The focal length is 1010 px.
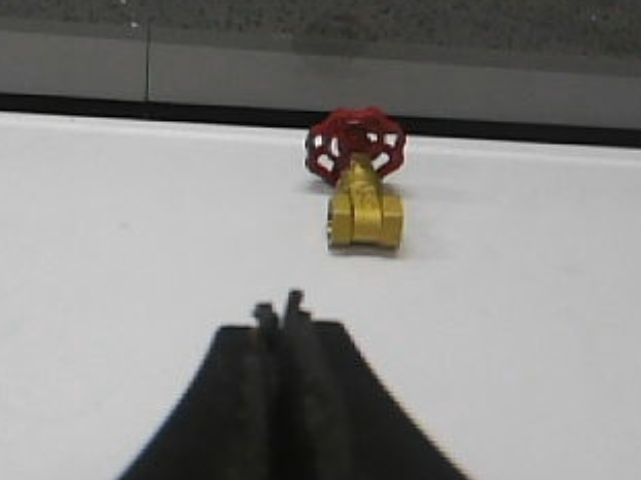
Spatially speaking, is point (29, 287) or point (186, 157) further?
point (186, 157)

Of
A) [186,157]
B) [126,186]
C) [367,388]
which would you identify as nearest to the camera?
[367,388]

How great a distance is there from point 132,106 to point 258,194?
0.378ft

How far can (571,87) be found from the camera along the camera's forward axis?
59.2 centimetres

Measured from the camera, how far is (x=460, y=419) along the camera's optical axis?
39.5 cm

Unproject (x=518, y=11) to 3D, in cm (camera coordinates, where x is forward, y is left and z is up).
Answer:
(55.2, -10.8, 12.6)

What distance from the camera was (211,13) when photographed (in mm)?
552

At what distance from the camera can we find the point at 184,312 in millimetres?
435

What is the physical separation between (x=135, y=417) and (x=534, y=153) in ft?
1.036

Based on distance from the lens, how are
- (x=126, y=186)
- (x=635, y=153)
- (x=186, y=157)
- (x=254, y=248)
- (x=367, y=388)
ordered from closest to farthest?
(x=367, y=388) → (x=254, y=248) → (x=126, y=186) → (x=186, y=157) → (x=635, y=153)

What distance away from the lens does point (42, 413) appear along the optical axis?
374mm

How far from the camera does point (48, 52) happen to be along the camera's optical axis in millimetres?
562

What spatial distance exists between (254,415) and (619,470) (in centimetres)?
31.0

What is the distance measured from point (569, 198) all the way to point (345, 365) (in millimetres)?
463

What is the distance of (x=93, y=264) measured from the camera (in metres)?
0.457

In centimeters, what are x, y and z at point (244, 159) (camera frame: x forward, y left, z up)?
(55.6, 4.2, 4.4)

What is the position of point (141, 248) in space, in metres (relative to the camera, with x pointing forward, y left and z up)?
(0.473, 0.084, -0.004)

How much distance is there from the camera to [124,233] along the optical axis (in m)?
0.481

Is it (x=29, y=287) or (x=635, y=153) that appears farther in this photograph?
(x=635, y=153)

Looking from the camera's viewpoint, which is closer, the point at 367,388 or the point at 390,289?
the point at 367,388

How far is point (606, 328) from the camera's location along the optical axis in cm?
45.6

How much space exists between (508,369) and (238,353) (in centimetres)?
32.0

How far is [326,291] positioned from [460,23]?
0.192 meters
